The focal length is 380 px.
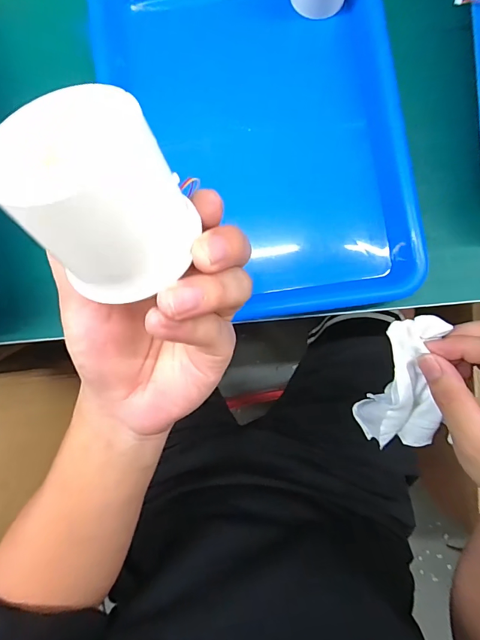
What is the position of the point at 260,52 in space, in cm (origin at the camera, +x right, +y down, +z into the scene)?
(2.0, -25.9, 34.2)

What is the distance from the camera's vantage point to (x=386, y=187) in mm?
307

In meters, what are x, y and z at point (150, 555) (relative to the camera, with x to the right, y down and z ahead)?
(-0.092, 0.242, 0.419)

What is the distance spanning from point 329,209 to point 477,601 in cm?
34.5

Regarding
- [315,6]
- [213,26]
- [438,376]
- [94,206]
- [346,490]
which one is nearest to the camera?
[94,206]

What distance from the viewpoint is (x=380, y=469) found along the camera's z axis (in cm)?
49.6

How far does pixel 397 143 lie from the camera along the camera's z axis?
0.29 m

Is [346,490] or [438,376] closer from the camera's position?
[438,376]

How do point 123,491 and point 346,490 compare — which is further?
point 346,490

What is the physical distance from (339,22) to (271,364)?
0.83 m

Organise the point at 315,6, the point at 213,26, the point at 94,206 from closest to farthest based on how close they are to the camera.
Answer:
the point at 94,206, the point at 315,6, the point at 213,26

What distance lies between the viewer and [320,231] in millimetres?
377

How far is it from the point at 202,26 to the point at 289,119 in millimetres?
119

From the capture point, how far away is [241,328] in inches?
42.31

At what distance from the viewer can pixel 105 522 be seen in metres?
0.26

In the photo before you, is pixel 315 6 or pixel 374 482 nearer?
pixel 315 6

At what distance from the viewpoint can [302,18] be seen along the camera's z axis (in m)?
0.32

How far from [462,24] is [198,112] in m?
0.25

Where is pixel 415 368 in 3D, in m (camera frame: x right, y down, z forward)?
(0.120, 0.032, 0.256)

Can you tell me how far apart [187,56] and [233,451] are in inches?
17.94

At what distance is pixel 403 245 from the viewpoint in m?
0.30

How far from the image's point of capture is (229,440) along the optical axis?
52.6cm

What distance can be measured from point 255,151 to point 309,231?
10.4cm
